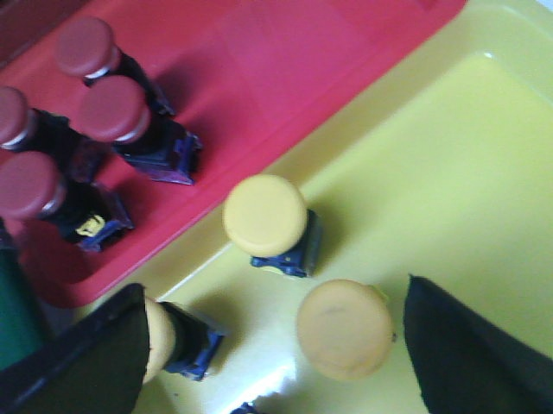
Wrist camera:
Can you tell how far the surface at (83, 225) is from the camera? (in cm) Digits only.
25.2
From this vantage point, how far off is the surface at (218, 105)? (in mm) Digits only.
307
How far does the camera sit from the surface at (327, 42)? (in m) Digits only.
0.302
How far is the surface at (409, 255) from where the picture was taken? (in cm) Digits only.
24.4
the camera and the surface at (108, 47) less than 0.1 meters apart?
no
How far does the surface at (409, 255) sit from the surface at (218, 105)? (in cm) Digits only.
16.6
